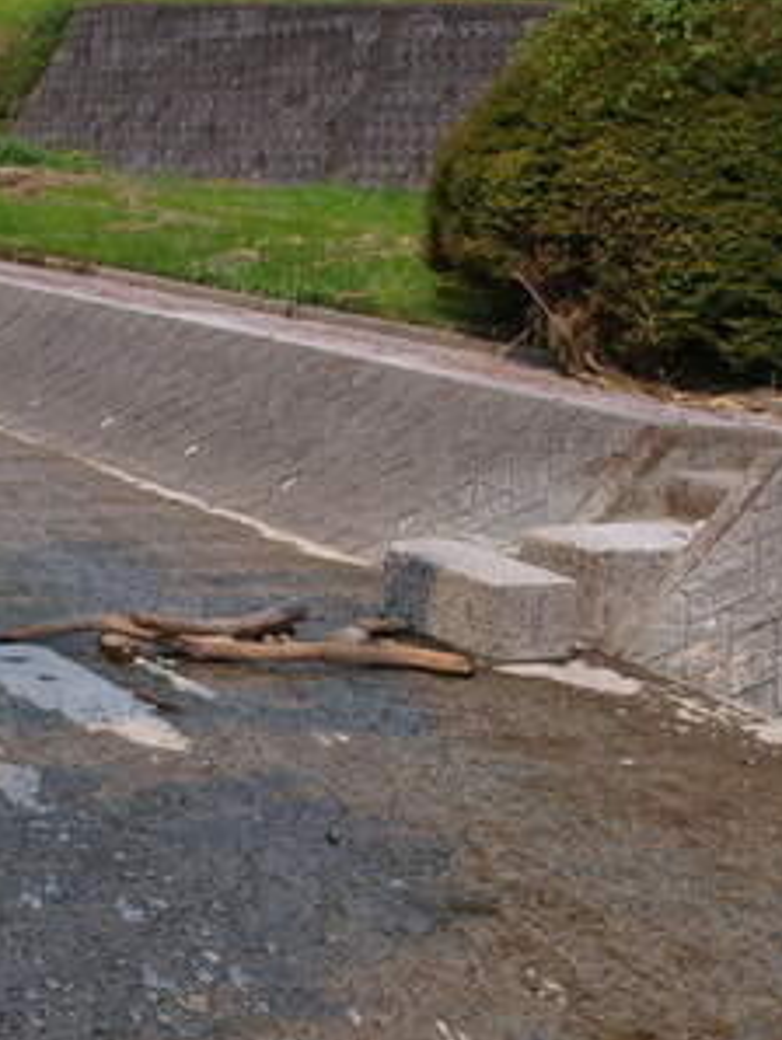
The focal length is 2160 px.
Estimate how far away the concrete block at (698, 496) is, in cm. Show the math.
Opposite edges: (664, 484), (742, 484)
True span ~ 32.5 cm
Span in the image = 742 - 664 = 78 px
Depth = focal length * true span / span in the image = 2160 * 32.5 / 78 = 900.0 cm
